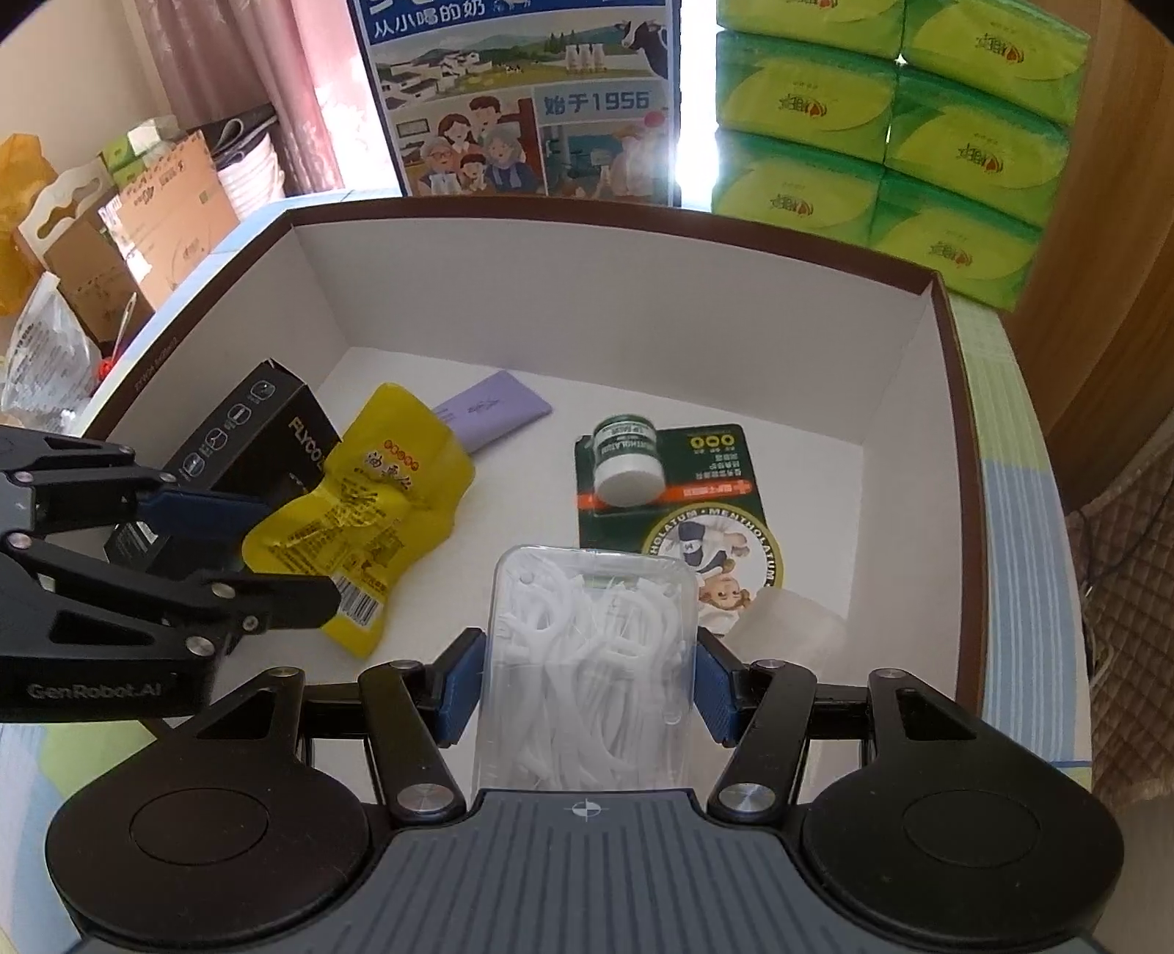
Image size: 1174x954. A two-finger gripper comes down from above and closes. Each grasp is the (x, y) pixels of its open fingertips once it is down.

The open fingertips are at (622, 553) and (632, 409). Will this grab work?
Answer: No

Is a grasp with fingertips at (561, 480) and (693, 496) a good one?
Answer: Yes

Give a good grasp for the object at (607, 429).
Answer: [[572, 477], [679, 470]]

